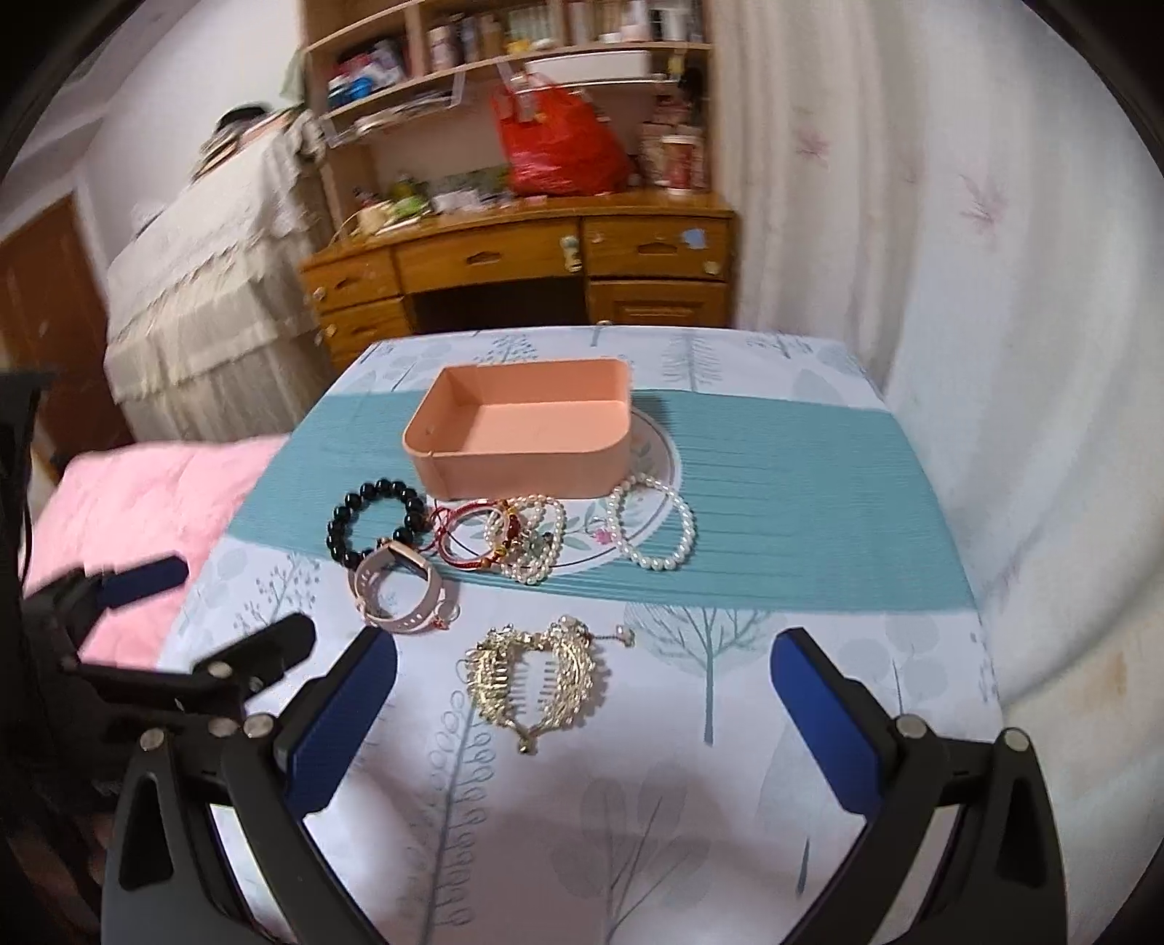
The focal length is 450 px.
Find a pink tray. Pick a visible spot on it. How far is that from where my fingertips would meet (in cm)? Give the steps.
Where the fingertips would meet: at (587, 623), depth: about 12.9 cm
Pink tray: at (491, 431), depth: about 39.9 cm
Forward = object depth - fingertip depth = 39.9 - 12.9 = 27.0 cm
Right of the fingertips: about -8.6 cm
Down from the fingertips: about -10.0 cm
Distance = sqrt(forward^2 + right^2 + down^2) = sqrt(27.0^2 + (-8.6)^2 + (-10.0)^2) = 30.0 cm
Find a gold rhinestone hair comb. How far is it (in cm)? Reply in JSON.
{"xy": [491, 661], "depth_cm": 24.2}
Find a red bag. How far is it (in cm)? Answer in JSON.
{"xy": [564, 152], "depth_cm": 84.5}
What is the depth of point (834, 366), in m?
0.442
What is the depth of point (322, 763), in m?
0.065
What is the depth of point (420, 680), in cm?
24.3
